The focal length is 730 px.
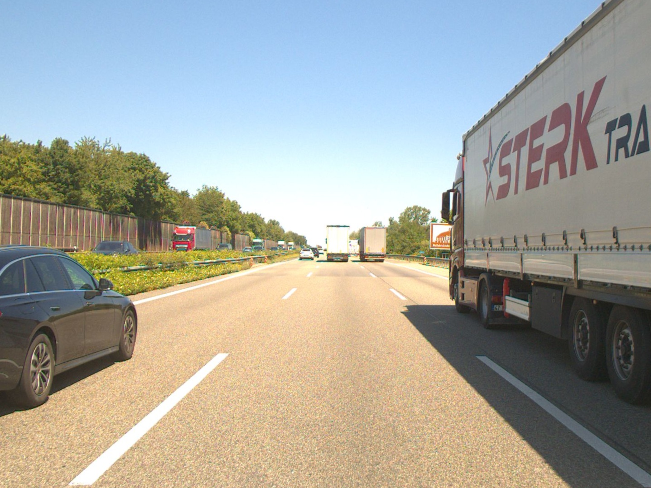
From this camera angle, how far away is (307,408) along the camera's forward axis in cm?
707

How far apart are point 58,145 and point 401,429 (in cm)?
7951

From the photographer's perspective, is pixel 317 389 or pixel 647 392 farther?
pixel 317 389

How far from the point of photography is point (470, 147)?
675 inches

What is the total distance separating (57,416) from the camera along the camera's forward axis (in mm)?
6707

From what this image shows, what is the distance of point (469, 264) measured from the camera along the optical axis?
639 inches

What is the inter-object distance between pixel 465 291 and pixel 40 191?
6332 centimetres

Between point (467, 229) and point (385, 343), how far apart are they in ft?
19.0

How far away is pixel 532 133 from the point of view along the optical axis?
34.8 ft

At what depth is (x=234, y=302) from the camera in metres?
20.5

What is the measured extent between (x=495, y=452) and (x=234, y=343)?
687 cm

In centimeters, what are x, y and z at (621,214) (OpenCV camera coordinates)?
(302, -28, 733)

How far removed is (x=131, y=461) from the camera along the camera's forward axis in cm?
534

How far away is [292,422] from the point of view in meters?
6.43

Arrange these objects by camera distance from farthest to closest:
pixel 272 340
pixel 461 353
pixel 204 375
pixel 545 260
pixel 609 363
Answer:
pixel 272 340 → pixel 461 353 → pixel 545 260 → pixel 204 375 → pixel 609 363

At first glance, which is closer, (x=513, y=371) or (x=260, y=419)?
(x=260, y=419)

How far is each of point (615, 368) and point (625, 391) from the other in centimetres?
37

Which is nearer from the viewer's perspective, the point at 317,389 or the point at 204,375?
the point at 317,389

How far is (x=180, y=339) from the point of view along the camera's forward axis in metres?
12.4

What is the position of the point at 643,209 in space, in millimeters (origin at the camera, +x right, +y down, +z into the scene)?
(3000, -310, 6773)

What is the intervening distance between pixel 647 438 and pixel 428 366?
12.8 feet

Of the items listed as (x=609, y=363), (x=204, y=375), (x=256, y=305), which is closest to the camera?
(x=609, y=363)

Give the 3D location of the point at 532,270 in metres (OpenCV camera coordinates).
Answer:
(3.10, 0.37, 10.79)
